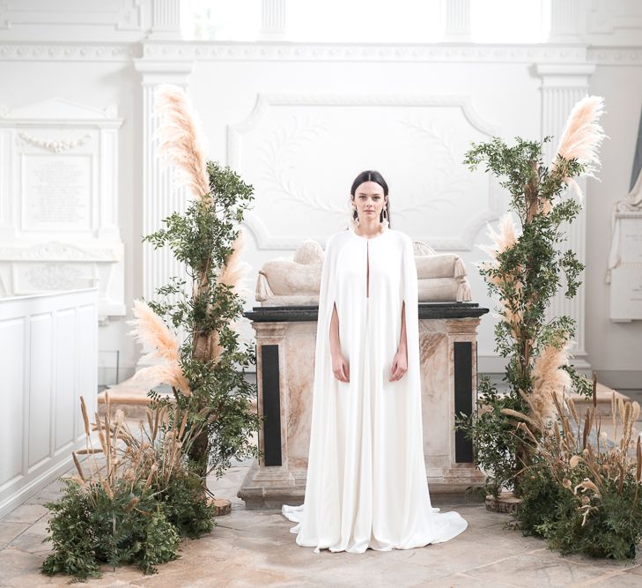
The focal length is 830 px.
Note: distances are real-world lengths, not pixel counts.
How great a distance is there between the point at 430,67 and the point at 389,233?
5.72 metres

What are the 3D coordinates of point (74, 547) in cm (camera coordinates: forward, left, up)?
(399, 119, -122)

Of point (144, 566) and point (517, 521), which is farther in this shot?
point (517, 521)

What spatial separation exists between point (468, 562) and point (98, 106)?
743cm

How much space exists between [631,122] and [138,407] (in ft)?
21.2

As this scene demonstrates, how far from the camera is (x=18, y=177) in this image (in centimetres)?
973

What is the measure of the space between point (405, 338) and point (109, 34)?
6.84 meters

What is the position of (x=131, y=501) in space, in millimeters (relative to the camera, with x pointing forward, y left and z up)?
(4000, 918, -1003)

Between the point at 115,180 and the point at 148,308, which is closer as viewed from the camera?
the point at 148,308

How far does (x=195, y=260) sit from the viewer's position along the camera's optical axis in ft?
16.3

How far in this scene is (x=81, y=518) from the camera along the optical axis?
4.09m

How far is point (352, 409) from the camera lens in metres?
4.29

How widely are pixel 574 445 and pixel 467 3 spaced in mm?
6699

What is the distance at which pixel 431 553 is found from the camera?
13.9 ft

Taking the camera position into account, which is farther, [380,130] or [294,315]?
[380,130]

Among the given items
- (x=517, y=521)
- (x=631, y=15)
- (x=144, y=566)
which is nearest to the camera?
(x=144, y=566)

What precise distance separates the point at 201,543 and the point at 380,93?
649 centimetres

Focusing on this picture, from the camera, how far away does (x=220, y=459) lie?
5.07m

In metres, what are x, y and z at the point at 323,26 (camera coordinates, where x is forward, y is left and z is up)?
(9.95, -0.03, 3.23)

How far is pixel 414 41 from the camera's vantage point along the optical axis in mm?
9664

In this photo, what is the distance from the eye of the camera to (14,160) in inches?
383

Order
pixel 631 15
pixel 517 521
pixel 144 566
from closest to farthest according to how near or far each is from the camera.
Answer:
pixel 144 566
pixel 517 521
pixel 631 15

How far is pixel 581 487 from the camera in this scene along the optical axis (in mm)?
4242
